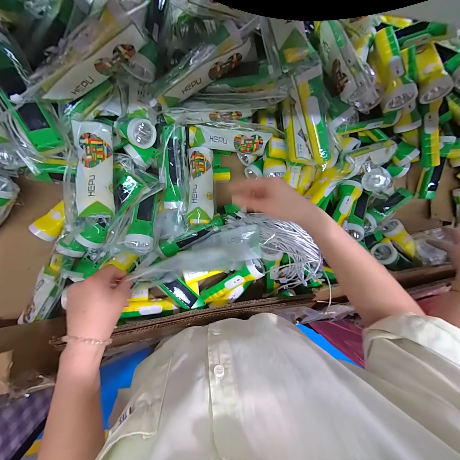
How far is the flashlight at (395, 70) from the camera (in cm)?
41.9
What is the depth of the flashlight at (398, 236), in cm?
56.6
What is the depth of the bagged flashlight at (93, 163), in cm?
35.7
